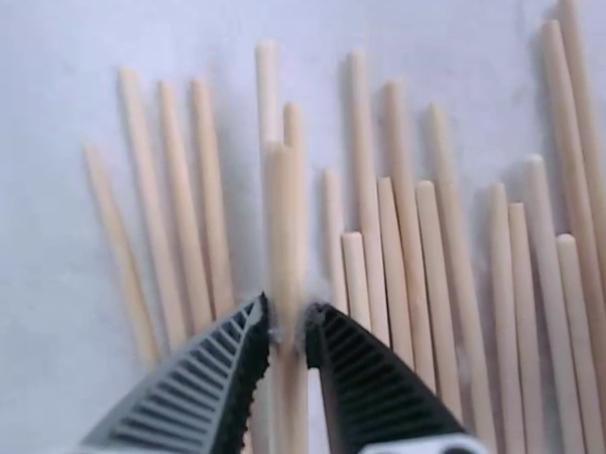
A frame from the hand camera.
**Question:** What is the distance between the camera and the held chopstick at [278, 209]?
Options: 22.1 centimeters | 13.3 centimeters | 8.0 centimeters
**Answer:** 13.3 centimeters

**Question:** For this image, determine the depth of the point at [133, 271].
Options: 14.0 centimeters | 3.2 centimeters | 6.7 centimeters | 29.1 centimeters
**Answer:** 14.0 centimeters

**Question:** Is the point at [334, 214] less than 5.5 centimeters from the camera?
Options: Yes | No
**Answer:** No

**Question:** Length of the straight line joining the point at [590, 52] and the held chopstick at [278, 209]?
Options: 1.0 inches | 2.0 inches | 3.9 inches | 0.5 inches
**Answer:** 3.9 inches

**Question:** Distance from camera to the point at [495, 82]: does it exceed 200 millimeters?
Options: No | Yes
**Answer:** No

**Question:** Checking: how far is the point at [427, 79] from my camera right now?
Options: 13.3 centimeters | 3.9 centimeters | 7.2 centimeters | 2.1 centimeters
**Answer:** 13.3 centimeters

